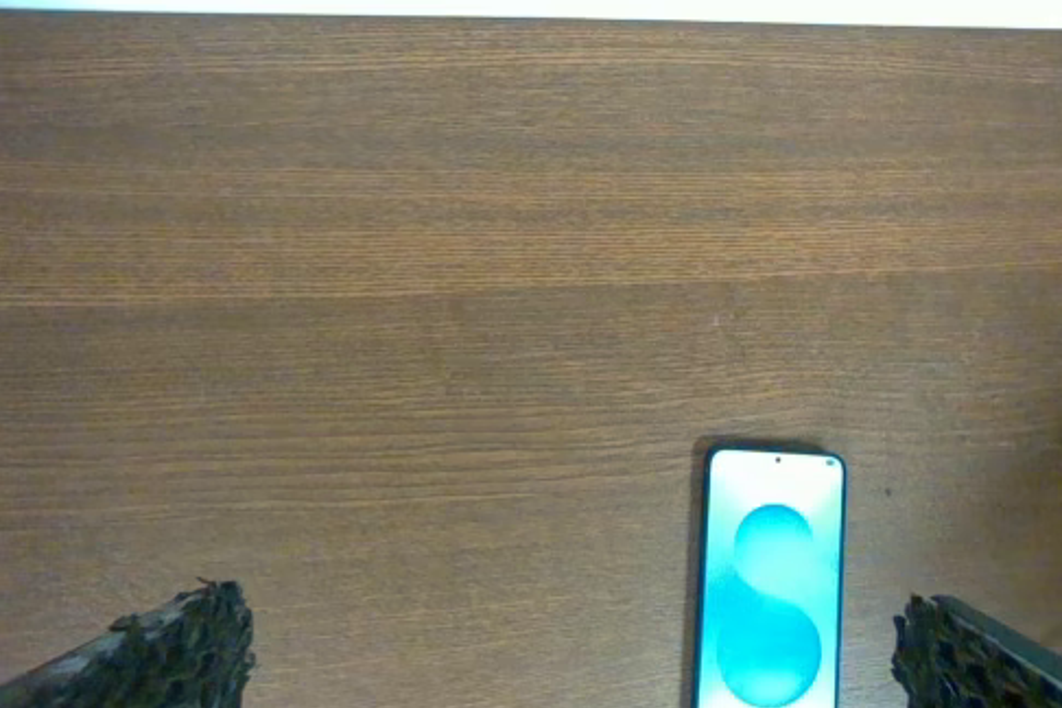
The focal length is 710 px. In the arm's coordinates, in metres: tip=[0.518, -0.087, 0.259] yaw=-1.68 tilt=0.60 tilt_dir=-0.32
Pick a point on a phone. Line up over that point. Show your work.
Phone: at (772, 492)
Going straight down, the gripper lands at: (505, 509)
Gap right in the picture ≈ 0.138 m
Gap up in the picture ≈ 0.010 m
Picture right, in the arm's axes = (cos(yaw), sin(yaw)) = (cos(-1.68), sin(-1.68)) = (-0.109, -0.994)
Picture up, in the arm's axes = (-sin(yaw), cos(yaw)) = (0.994, -0.109)
Move = gap right × picture right + gap up × picture up = 0.138 × (-0.109, -0.994) + 0.010 × (0.994, -0.109) = (-0.005, -0.138) m
New position = tip + move = (0.518, -0.087) + (-0.005, -0.138) = (0.513, -0.225) m
Distance to move = √((-0.005)² + (-0.138)²) = 0.138 m
Lined up already (within 0.02 m)? 0.138 ≥ 0.02, so no
